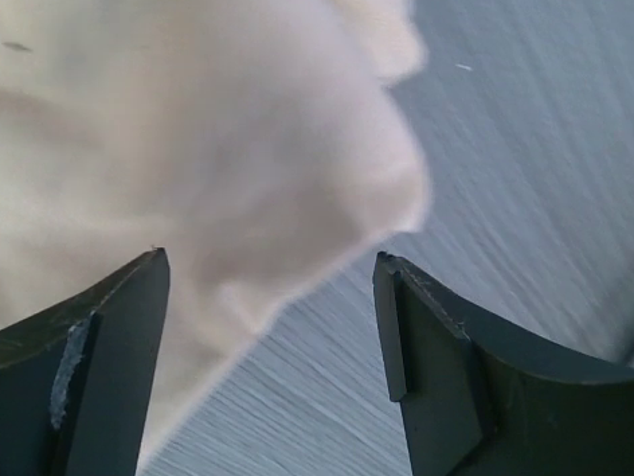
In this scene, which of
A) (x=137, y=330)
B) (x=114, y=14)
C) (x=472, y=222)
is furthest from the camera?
(x=472, y=222)

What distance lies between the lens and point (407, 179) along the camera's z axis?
0.22 meters

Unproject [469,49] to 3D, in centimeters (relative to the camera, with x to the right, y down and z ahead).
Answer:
(6.4, -8.0, 22.1)

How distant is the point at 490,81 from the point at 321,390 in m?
0.16

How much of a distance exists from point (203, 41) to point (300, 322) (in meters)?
0.12

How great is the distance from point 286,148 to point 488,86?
102 millimetres

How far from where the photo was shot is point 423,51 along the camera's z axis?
0.21 metres

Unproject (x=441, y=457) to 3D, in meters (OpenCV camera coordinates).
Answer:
(0.022, 0.040, 0.100)

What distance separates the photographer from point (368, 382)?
0.843 feet

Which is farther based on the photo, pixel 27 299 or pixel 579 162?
pixel 579 162

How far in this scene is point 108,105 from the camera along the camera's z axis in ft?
0.54

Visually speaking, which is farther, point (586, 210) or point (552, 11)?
point (586, 210)

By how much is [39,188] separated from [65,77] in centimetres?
3.6

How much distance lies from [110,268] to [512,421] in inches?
5.77

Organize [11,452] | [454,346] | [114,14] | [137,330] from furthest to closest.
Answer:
[114,14] > [137,330] > [454,346] > [11,452]

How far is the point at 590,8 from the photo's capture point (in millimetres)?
247

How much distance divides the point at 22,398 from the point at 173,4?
5.26 inches

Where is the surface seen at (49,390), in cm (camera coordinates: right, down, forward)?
(-3.8, 2.2, 7.3)

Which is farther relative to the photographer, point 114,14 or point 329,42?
point 329,42

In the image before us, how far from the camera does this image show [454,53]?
218 mm

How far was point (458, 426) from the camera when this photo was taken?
90 mm

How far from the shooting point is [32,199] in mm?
160

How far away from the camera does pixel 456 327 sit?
0.09m
